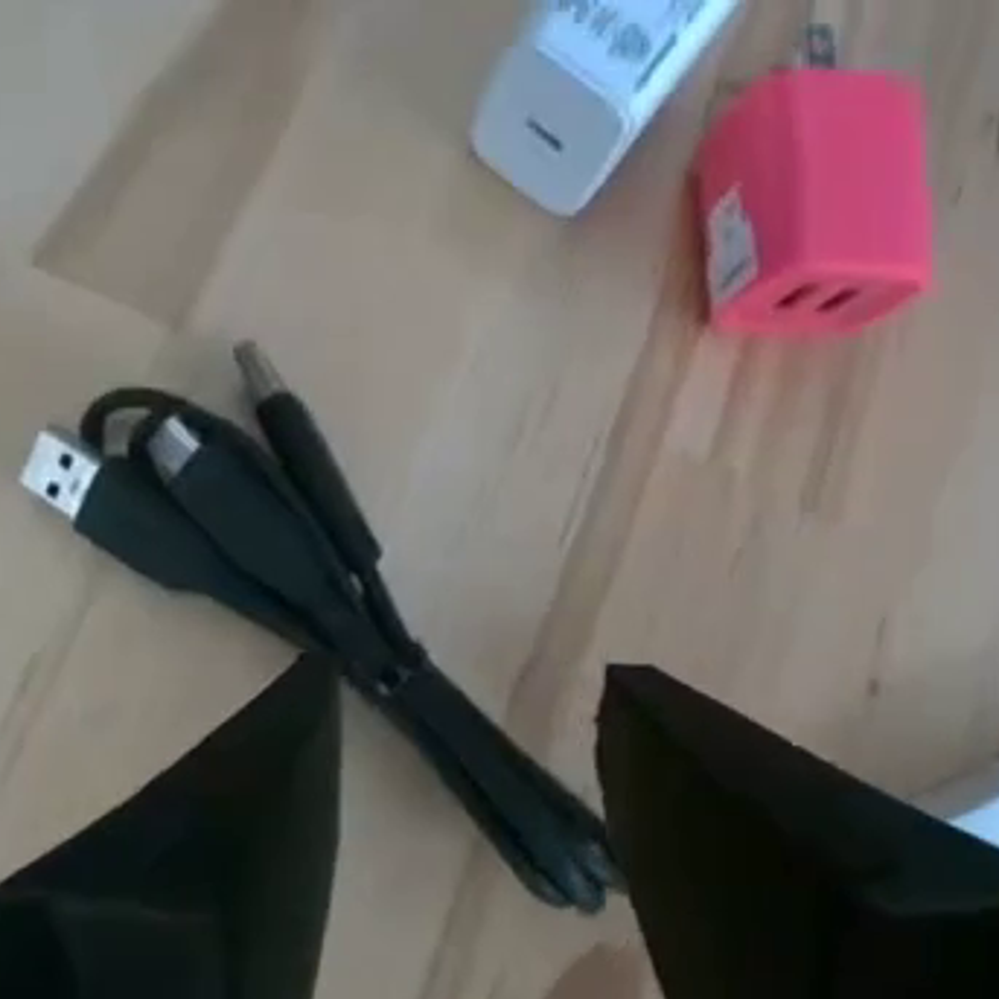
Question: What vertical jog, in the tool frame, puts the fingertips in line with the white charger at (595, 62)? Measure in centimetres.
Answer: 7.3 cm up.

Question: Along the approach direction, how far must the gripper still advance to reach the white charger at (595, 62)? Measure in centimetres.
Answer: 7.3 cm.

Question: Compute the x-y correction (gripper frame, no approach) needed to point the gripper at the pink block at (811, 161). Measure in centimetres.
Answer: 6.2 cm right, 5.8 cm up.

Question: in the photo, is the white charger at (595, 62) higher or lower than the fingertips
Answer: Higher.

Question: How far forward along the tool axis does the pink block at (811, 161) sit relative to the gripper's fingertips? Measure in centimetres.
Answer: 7.9 cm.

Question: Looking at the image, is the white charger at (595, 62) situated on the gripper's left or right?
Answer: Right.

